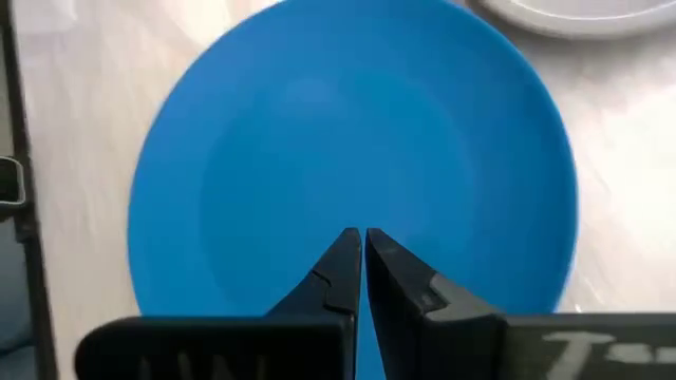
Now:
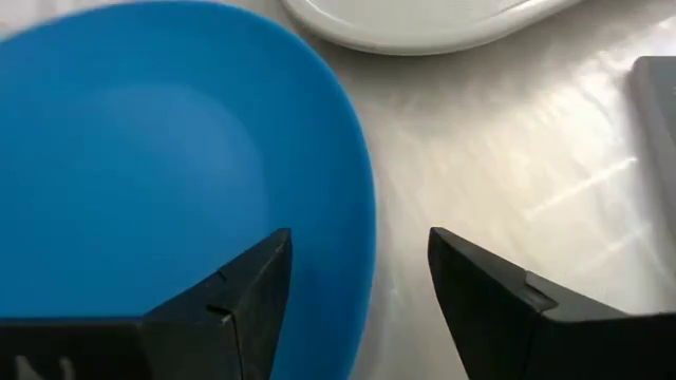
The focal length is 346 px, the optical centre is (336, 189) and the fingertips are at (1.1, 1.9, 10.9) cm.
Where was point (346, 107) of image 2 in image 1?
[549, 105]
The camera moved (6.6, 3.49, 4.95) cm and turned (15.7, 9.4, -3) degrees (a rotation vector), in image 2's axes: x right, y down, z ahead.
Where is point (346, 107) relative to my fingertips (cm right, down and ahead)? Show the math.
Same point in image 1: (549, 105)
Lens distortion: small
Corrected for the turn = (549, 105) rotated by (-15.7, -9.4, 3) degrees = (475, 213)
Parallax in x = 475 - 346 = 129 px
Pixels from centre = 475 - 336 = 139 px
Depth = (focal length · move right - pixels from centre · move ahead) / parallax = (346 · 6.6 - 139 · 4.95) / 129 = (2283.6 - 688.05) / 129 = 1595.55 / 129 = 12.4 cm
Right of the camera = (x - centre x) · depth / focal length = (346 - 336) · 12.4 / 346 = 0.4 cm
Down from the camera = (y - centre y) · depth / focal length = (107 - 189) · 12.4 / 346 = -2.9 cm
Offset = (right, down, depth) - fingertips = (0.4, -2.9, 12.4) - (1.1, 1.9, 10.9) = (-0.7, -4.8, 1.5) cm
If I closed now, would that point be between the fingertips? no
